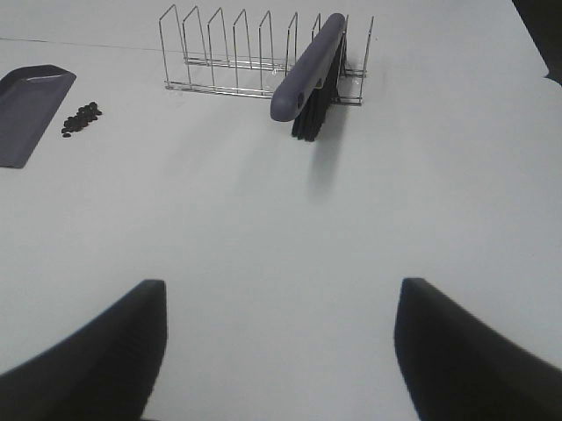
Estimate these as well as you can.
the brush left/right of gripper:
Right
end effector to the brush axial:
37 cm
